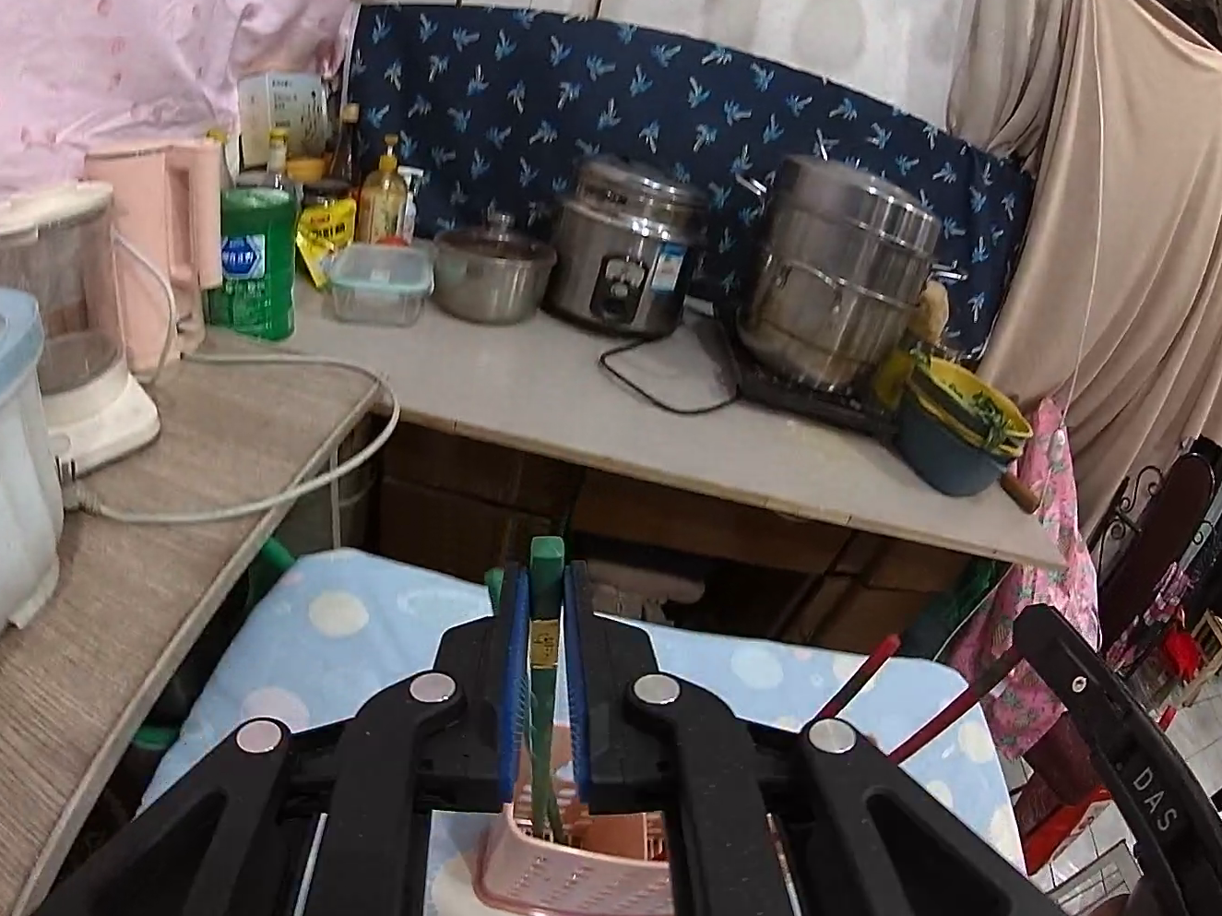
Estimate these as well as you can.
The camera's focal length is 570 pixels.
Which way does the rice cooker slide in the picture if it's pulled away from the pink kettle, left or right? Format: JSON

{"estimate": "right"}

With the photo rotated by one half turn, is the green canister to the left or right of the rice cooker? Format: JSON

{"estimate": "right"}

